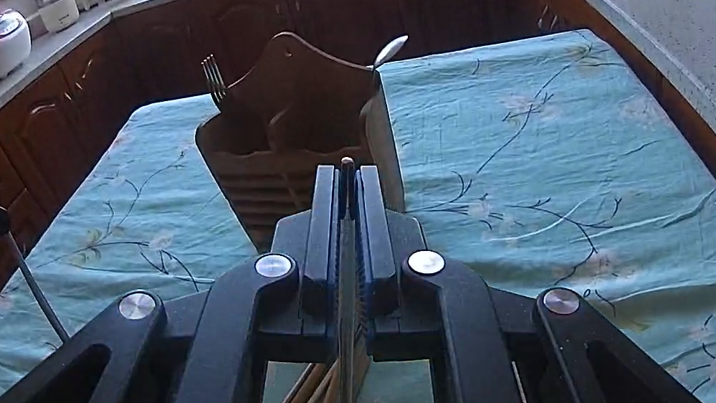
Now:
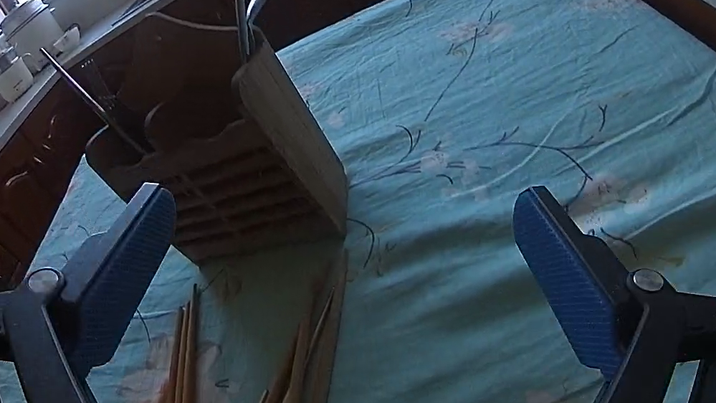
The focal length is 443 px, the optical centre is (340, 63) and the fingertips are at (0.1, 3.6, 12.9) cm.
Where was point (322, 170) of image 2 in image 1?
[394, 195]
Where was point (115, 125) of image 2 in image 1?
[225, 114]
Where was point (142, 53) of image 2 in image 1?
[269, 63]
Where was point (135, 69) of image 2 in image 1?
[256, 72]
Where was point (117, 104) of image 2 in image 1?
[228, 94]
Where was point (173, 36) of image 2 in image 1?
[301, 56]
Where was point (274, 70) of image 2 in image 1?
[382, 108]
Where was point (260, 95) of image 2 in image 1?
[373, 128]
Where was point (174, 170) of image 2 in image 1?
[278, 169]
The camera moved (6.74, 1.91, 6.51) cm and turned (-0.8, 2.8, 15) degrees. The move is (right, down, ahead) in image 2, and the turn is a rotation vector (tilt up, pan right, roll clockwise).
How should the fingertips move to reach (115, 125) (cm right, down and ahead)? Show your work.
Same point in image 1: (225, 114)
Lens distortion: too large to triangulate
Estimated depth ≈ 30.1 cm
Right of the camera ≈ -17.0 cm
Down from the camera ≈ 4.7 cm
Offset = (right, down, depth) - fingertips = (-17.0, 4.7, 30.1) - (0.1, 3.6, 12.9) = (-17.1, 1.1, 17.2) cm
Would closing now pinch that exact spot? no
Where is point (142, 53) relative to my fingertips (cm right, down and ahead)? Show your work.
Same point in image 1: (269, 63)
Lens distortion: too large to triangulate
Estimated depth ≈ 30.1 cm
Right of the camera ≈ -14.5 cm
Down from the camera ≈ -0.7 cm
Offset = (right, down, depth) - fingertips = (-14.5, -0.7, 30.1) - (0.1, 3.6, 12.9) = (-14.6, -4.3, 17.2) cm
Would closing now pinch that exact spot? no
